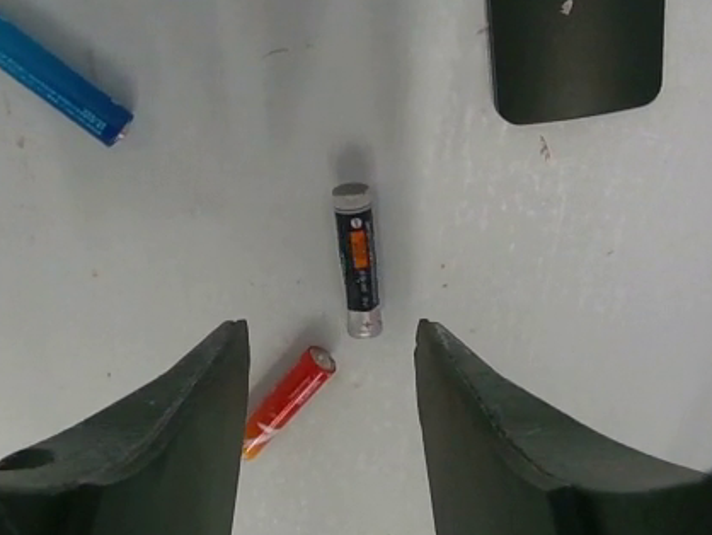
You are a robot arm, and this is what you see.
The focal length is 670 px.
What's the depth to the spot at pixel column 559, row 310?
188 millimeters, roughly.
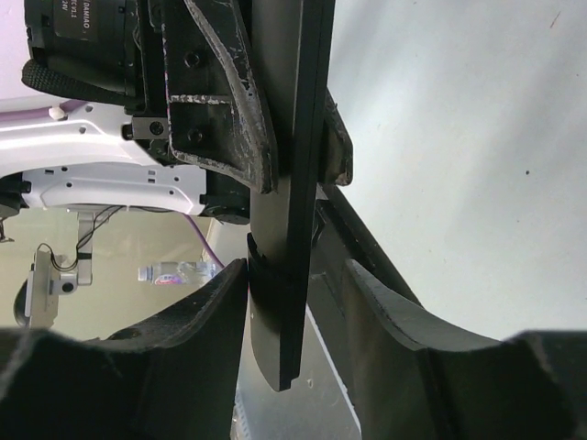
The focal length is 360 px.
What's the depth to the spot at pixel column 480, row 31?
291 millimeters, roughly.
